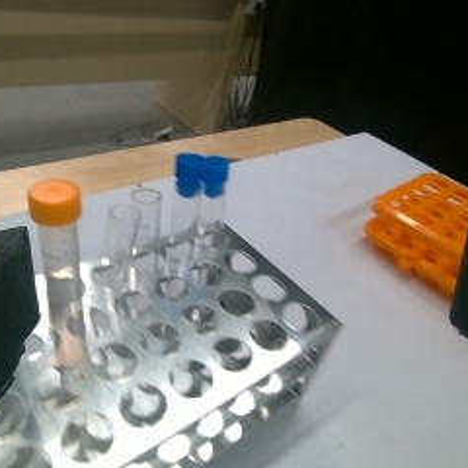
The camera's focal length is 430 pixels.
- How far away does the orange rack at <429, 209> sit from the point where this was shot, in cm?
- Its depth is about 38.5 centimetres.
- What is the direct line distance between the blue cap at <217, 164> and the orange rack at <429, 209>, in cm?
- Straight line: 25.8 centimetres.
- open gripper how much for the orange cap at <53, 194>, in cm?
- Looks like 2.0 centimetres.
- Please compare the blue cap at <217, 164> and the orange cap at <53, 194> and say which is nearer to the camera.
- It's the orange cap.
